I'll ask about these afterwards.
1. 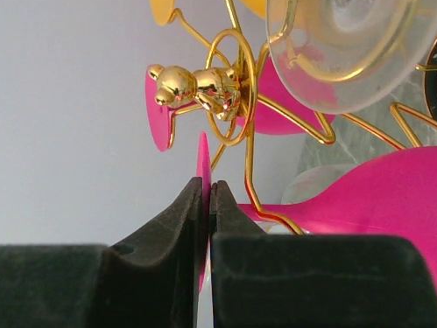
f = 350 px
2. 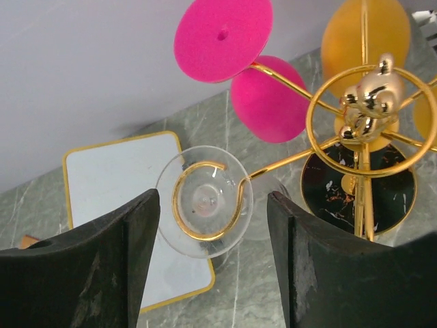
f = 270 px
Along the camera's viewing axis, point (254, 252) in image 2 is 45 centimeters out.
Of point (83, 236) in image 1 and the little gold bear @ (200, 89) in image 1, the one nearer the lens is the little gold bear @ (200, 89) in image 1.
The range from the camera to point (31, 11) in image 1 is 33 centimeters.
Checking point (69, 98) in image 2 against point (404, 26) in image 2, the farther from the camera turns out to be point (69, 98) in image 2.
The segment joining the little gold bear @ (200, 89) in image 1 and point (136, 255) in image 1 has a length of 13 centimeters.
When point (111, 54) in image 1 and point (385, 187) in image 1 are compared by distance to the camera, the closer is point (385, 187) in image 1.
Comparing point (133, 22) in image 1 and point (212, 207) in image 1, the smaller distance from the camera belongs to point (212, 207) in image 1.
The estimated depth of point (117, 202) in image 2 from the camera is 47 centimeters.
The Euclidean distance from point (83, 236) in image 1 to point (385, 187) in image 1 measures 47 centimeters.
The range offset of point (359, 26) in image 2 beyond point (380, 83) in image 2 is 10 centimeters.
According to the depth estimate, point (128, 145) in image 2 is 51 centimeters from the camera.
